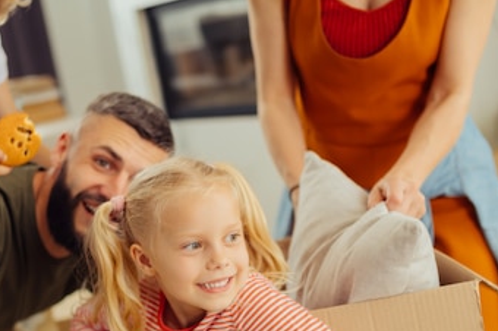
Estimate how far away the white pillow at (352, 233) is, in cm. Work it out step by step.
Opposite edges: (311, 151), (311, 308)
Physical span ≈ 23.2 cm
Span in pixels = 308 − 151 = 157 px
Focal length ≈ 930 px
Depth = focal length × physical span / span in pixels = 930 × 23.2 / 157 = 137.4 cm
